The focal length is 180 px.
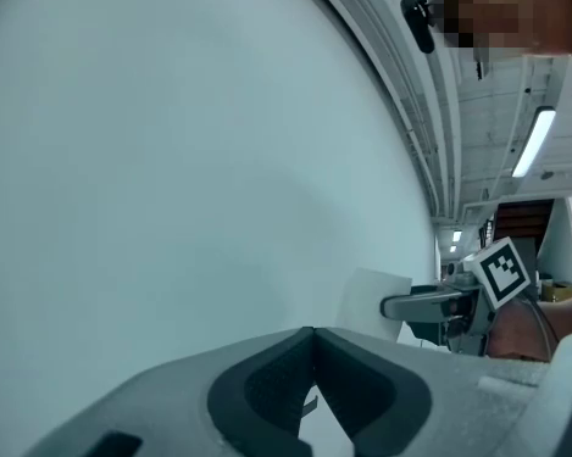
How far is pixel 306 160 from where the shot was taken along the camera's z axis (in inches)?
16.51

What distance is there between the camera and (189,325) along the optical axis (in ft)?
0.701

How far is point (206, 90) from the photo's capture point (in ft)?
0.862

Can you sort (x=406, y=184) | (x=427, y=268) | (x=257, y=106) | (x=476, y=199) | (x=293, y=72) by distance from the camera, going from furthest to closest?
(x=476, y=199)
(x=427, y=268)
(x=406, y=184)
(x=293, y=72)
(x=257, y=106)

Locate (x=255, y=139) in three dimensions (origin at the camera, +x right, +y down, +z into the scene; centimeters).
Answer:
(-5.8, -16.3, 32.4)

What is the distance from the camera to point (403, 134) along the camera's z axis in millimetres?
1413

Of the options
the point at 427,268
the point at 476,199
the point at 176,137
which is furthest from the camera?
the point at 476,199

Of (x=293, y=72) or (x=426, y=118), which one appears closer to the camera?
(x=293, y=72)

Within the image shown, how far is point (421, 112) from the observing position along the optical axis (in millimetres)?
1168

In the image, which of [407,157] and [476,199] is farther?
[476,199]

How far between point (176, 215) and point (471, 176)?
3448 mm

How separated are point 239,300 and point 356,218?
45.1 centimetres

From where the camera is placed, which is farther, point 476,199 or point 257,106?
point 476,199

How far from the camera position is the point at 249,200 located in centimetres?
30.4

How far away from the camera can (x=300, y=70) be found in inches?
17.52

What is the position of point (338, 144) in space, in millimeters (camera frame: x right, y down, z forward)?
(158, -267, 536)

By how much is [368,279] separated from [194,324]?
24.5cm

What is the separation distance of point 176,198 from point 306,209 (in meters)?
0.257

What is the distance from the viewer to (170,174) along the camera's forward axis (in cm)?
22.4

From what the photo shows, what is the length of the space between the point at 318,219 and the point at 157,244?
1.060 feet

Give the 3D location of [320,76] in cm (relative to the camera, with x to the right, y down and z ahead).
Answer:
(9.7, -51.6, 51.7)

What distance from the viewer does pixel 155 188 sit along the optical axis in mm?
211

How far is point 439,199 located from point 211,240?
3.292 metres
